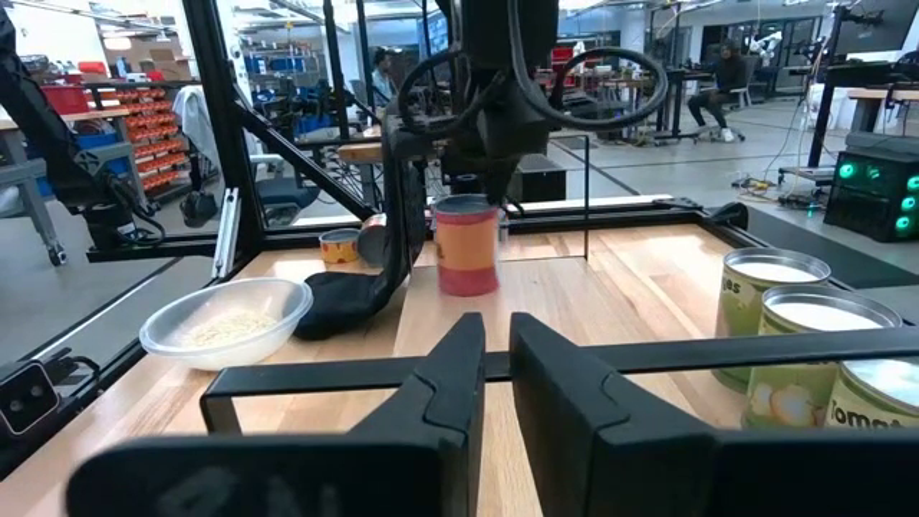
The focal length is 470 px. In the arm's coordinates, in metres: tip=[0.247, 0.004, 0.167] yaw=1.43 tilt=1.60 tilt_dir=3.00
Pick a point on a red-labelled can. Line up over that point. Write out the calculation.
Red-labelled can: at (464, 213)
Going straight down, the gripper lands: below the image
Gap right in the image ≈ -0.008 m
Gap up in the image ≈ 0.318 m
Image right, in the arm's axes = (cos(yaw), sin(yaw)) = (cos(1.43), sin(1.43)) = (0.140, 0.990)
Image up, in the arm's axes = (-sin(yaw), cos(yaw)) = (-0.990, 0.140)
Move = gap right × image right + gap up × image up = -0.008 × (0.140, 0.990) + 0.318 × (-0.990, 0.140) = (-0.316, 0.037) m
New position = tip + move = (0.247, 0.004) + (-0.316, 0.037) = (-0.069, 0.041) m
Length of the move = √((-0.316)² + 0.037²) = 0.318 m
Already lined up (within 0.02 m)? 0.318 ≥ 0.02, so no
